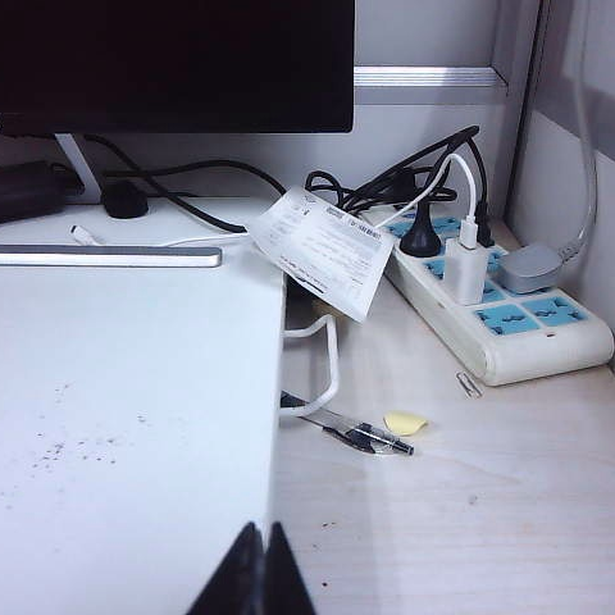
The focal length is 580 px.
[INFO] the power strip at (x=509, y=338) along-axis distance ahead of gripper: 0.262 m
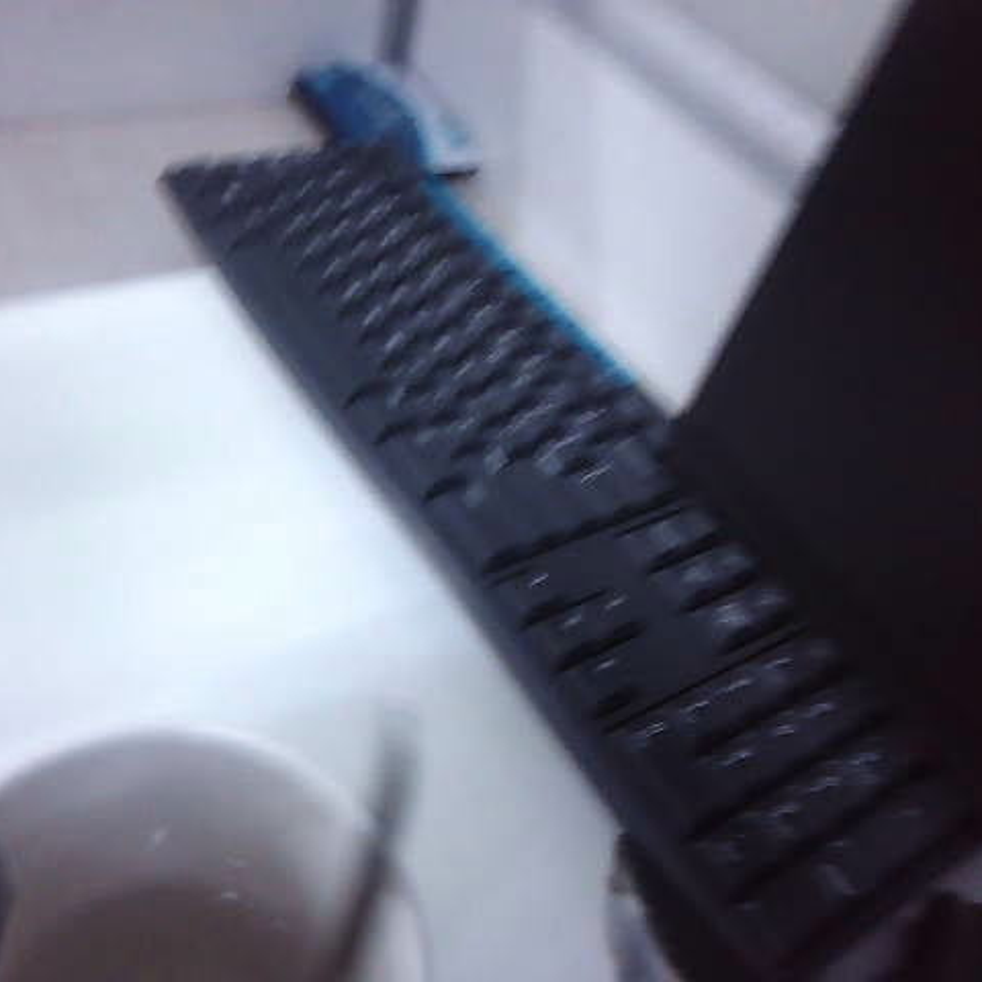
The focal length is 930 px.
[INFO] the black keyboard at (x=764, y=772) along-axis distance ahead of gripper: 0.139 m
